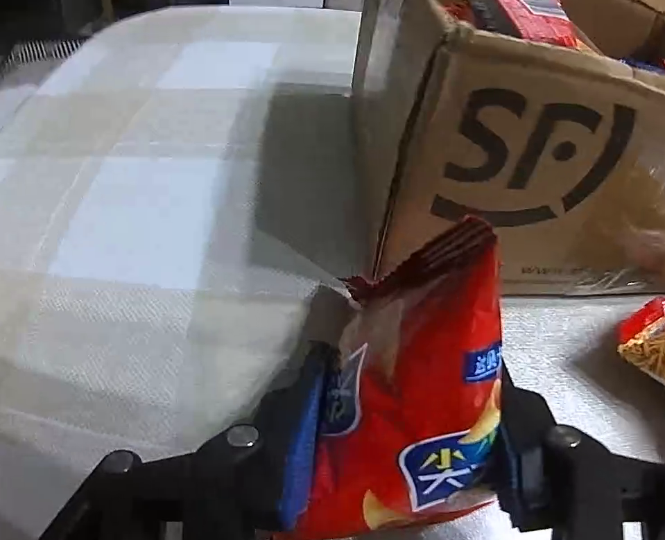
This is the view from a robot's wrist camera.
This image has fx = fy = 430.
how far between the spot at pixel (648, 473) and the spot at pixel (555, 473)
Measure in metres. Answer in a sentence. As the crow flies, the spot at pixel (648, 473) to the spot at pixel (555, 473) is 0.021 m.
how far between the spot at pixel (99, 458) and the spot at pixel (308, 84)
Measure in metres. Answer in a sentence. As the crow flies, the spot at pixel (99, 458) to the spot at pixel (308, 84) is 0.272 m.
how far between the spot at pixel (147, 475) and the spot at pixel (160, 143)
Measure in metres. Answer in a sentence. As the crow flies, the spot at pixel (147, 475) to the spot at pixel (160, 143) is 0.215 m.
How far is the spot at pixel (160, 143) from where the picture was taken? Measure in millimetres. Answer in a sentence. The spot at pixel (160, 143) sits 241 mm from the camera.
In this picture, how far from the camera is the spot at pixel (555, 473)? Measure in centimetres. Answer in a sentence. The distance between the lens and the spot at pixel (555, 473) is 6.6 cm.
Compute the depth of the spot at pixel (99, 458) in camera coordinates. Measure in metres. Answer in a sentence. The z-distance from the camera to the spot at pixel (99, 458) is 0.124 m.
